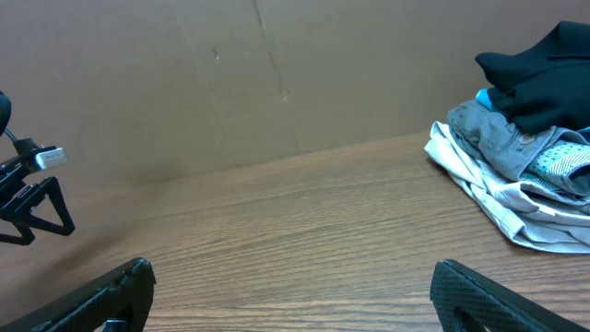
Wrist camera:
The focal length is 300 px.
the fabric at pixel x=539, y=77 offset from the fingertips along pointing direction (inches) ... 11
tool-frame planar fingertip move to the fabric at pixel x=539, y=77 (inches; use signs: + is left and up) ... [-11, 1]
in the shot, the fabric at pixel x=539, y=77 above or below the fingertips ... above
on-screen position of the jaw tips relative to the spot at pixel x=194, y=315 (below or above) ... above
